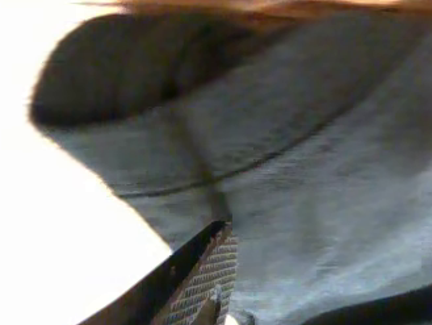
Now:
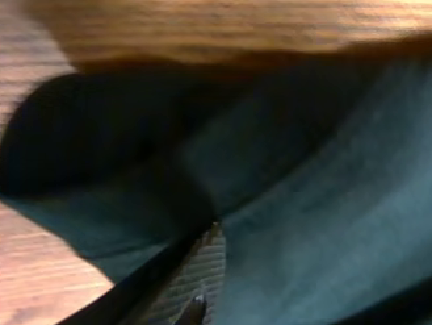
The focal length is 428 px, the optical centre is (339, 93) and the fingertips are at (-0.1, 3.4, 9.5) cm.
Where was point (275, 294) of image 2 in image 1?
[309, 259]
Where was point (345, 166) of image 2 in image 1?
[382, 132]
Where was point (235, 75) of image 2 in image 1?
[277, 23]
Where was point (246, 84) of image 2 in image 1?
[281, 33]
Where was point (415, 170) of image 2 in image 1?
out of view
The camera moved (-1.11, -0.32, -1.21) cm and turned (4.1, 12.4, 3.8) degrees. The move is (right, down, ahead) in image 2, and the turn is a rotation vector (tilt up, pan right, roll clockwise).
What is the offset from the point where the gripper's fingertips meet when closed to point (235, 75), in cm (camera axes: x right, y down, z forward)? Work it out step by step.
Match in image 1: (277, 23)
Lens distortion: small
Corrected for the turn = (277, 23) rotated by (-4.1, -12.4, -3.8) degrees = (175, 59)
Disparity in x = 175 - 235 = -60 px
Pixels from centre = 175 - 339 = -164 px
Depth = (focal length * move right - pixels from centre * move ahead) / disparity = (428 * (-1.11) - (-164) * (-1.21)) / (-60) = (-475.08 - 198.44) / (-60) = -673.52 / (-60) = 11.2 cm
Right of the camera = (x - centre x) * depth / focal length = (235 - 339) * 11.2 / 428 = -2.7 cm
Down from the camera = (y - centre y) * depth / focal length = (75 - 93) * 11.2 / 428 = -0.5 cm
Offset = (right, down, depth) - fingertips = (-2.7, -0.5, 11.2) - (-0.1, 3.4, 9.5) = (-2.6, -3.9, 1.7) cm
Would the fingertips close on that exact spot? no
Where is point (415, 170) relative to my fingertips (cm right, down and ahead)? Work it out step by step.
Match in image 1: out of view, so can't triangulate
Depth by eye: about 14.6 cm
Right of the camera = (x - centre x) * depth / focal length = (415 - 339) * 14.6 / 428 = 2.6 cm
Down from the camera = (y - centre y) * depth / focal length = (170 - 93) * 14.6 / 428 = 2.6 cm
Offset = (right, down, depth) - fingertips = (2.6, 2.6, 14.6) - (-0.1, 3.4, 9.5) = (2.7, -0.8, 5.1) cm
Would the fingertips close on that exact spot? no
